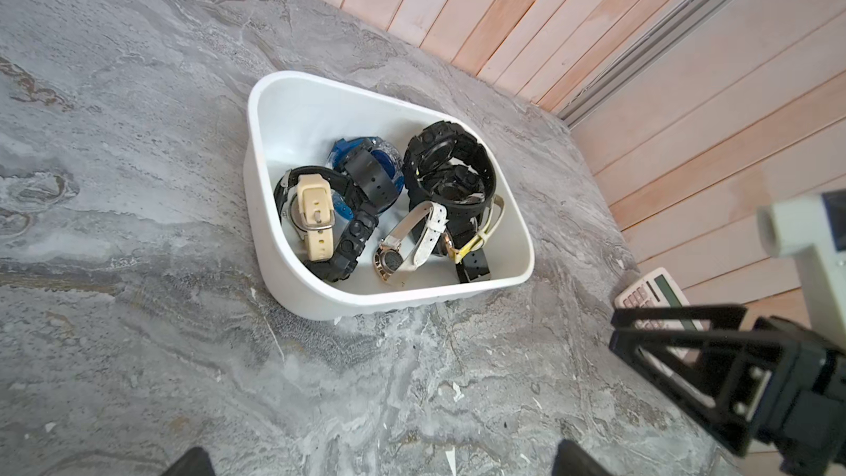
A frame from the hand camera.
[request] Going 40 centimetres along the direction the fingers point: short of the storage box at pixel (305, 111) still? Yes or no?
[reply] No
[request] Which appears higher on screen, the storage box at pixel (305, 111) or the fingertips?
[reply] The storage box at pixel (305, 111)
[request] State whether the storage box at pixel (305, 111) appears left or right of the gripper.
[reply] Left
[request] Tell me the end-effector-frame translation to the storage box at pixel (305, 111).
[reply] Left by 5.8 centimetres; up by 6.0 centimetres; forward by 22.2 centimetres
